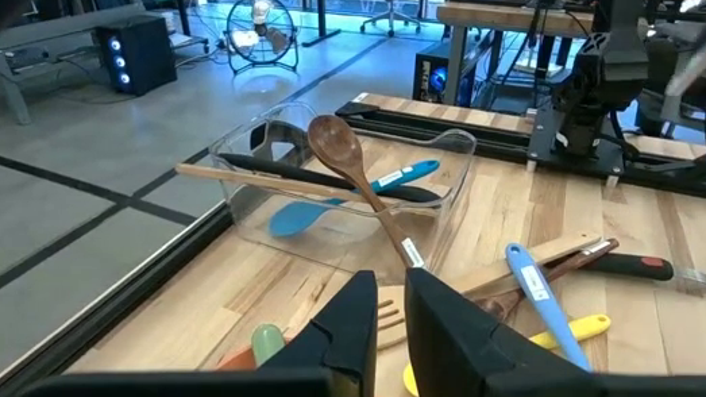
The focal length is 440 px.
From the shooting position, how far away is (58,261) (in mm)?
1725

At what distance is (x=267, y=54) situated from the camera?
12.351 ft

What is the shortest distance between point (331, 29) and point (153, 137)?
2.87 m

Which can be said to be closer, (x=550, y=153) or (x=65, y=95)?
(x=550, y=153)

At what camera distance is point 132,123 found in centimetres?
290.0

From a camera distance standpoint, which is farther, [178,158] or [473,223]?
[178,158]

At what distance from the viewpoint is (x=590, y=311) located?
1.313 ft

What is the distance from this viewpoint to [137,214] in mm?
2003

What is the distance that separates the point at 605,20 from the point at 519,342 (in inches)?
23.33

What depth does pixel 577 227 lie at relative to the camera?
51.2 centimetres

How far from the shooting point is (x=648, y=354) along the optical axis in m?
0.36

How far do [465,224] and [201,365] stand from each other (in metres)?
0.32

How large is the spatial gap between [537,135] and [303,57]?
12.383ft

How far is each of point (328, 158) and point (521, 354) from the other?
40.3 cm

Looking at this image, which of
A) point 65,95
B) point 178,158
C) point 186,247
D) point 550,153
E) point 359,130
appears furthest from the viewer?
point 65,95

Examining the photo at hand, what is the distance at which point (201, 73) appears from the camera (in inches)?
148.67

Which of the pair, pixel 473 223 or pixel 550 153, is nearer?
pixel 473 223

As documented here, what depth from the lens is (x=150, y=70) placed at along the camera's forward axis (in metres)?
3.41

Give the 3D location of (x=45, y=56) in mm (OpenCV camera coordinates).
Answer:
(-2367, -1094, 3370)

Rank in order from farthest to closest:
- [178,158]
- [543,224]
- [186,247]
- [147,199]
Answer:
[178,158], [147,199], [543,224], [186,247]

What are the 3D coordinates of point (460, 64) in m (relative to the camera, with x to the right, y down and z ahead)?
(0.444, -0.551, 1.811)

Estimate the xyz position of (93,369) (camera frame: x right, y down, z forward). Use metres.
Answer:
(-0.209, 0.138, 0.346)

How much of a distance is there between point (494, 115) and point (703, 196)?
333 millimetres
